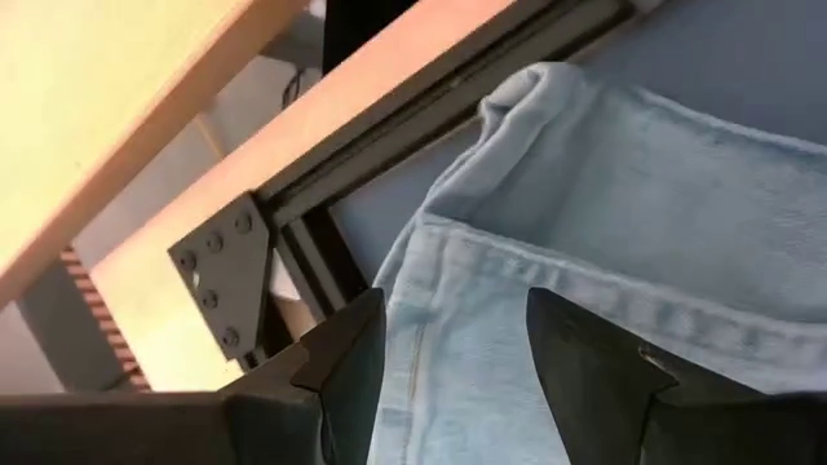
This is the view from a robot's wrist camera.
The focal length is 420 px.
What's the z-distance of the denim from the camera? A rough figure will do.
about 5 inches
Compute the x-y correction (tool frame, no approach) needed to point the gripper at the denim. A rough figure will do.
2 inches to the right and 1 inch up
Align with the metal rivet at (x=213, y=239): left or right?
left
